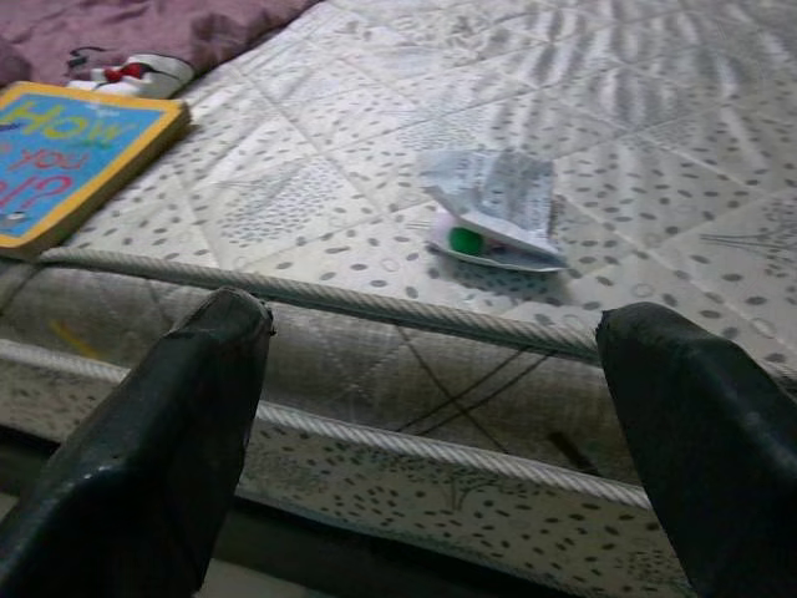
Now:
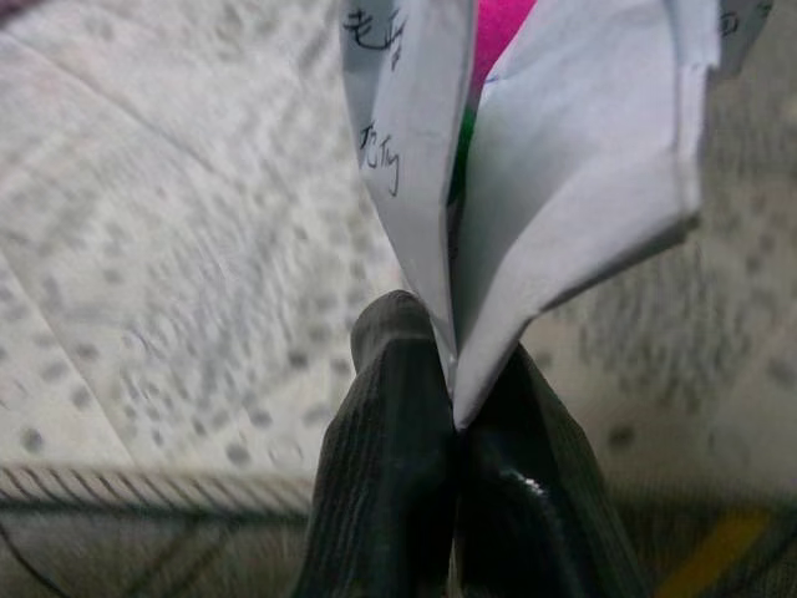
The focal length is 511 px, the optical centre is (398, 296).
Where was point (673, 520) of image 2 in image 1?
out of view
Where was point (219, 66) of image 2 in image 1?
[468, 70]
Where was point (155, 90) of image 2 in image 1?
[422, 85]
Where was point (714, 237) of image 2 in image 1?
out of view
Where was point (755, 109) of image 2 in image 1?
out of view
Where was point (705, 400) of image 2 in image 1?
out of view
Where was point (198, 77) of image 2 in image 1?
[453, 78]
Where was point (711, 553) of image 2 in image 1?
out of view
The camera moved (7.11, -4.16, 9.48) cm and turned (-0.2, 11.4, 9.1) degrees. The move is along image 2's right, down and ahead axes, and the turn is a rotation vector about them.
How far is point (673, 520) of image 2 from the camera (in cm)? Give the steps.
Match in image 1: out of view, so can't triangulate
Depth ~ 13.7 cm
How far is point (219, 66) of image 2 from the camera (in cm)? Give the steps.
Match in image 1: (468, 70)
Lens distortion: small
With the camera's turn undone = (468, 70) rotated by (0.2, -11.4, -9.1) degrees = (330, 68)
Disparity in x = 330 - 219 = 111 px
Pixels from centre = 330 - 398 = -68 px
Depth = (focal length * move right - pixels from centre * move ahead) / disparity = (511 * 7.11 - (-68) * 9.48) / 111 = (3633.21 - (-644.64)) / 111 = 4277.85 / 111 = 38.5 cm
